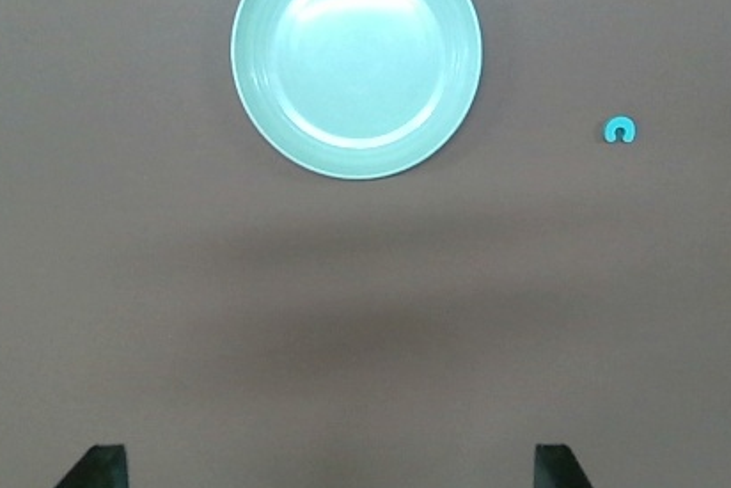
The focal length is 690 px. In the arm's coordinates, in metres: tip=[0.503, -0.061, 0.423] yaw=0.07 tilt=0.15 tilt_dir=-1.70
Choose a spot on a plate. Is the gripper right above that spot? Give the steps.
Plate: at (357, 32)
Spot straight below the gripper: (377, 159)
Gap right in the picture: about -0.015 m
Gap up in the picture: about 0.101 m
Picture right, in the arm's axes = (cos(yaw), sin(yaw)) = (cos(0.07), sin(0.07)) = (0.998, 0.070)
Picture up, in the arm's axes = (-sin(yaw), cos(yaw)) = (-0.070, 0.998)
Move = gap right * picture right + gap up * picture up = -0.015 * (0.998, 0.070) + 0.101 * (-0.070, 0.998) = (-0.022, 0.100) m
Target = tip + move = (0.503, -0.061) + (-0.022, 0.100) = (0.481, 0.039) m
Length of the move = sqrt((-0.022)^2 + 0.100^2) = 0.102 m
Lined up (within 0.02 m)? 0.102 >= 0.02, so no
